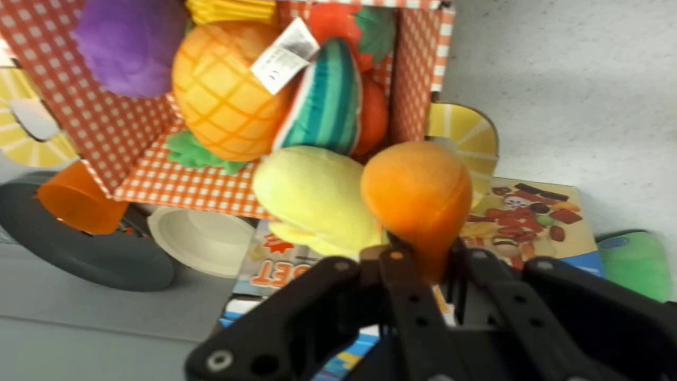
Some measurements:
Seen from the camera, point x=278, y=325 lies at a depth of 94 mm.
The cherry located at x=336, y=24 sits 230 mm from the camera.
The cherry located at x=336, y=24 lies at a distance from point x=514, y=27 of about 132 mm.
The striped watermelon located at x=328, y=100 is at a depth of 225 mm.
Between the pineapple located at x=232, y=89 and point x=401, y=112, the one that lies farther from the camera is point x=401, y=112.
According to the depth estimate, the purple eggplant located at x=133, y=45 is 240 mm from the camera.
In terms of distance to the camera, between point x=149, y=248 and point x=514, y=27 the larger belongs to point x=149, y=248.
